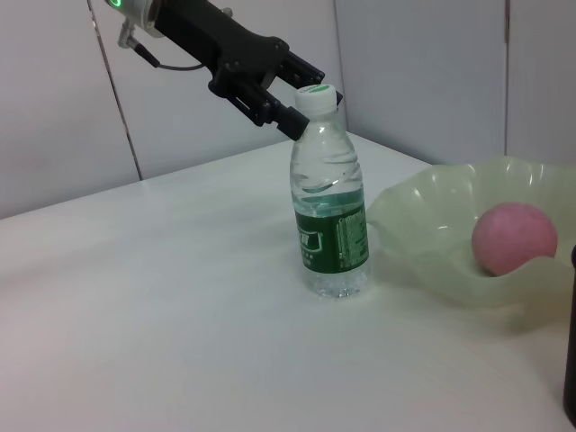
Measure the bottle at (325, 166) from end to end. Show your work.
Real span ≈ 18.4 cm
Opposite edges: (317, 85), (338, 297)
Span in the image = √((338 - 317)² + (297 - 85)²) = 213 px
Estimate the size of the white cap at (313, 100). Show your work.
Real span ≈ 3.1 cm
Opposite edges: (296, 104), (336, 96)
Span in the image = √((336 - 296)² + (104 - 96)²) = 41 px
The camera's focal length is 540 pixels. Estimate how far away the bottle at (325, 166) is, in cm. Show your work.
Depth = focal length × real span / span in the image = 540 × 18.4 / 213 = 46.6 cm
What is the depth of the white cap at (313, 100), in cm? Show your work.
Depth = focal length × real span / span in the image = 540 × 3.1 / 41 = 40.8 cm
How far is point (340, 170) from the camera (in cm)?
43.0
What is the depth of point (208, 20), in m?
0.433
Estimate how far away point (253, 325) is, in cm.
46.4
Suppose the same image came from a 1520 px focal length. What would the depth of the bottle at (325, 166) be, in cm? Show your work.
Depth = focal length × real span / span in the image = 1520 × 18.4 / 213 = 131.3 cm
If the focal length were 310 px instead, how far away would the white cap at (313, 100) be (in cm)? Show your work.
Depth = focal length × real span / span in the image = 310 × 3.1 / 41 = 23.4 cm
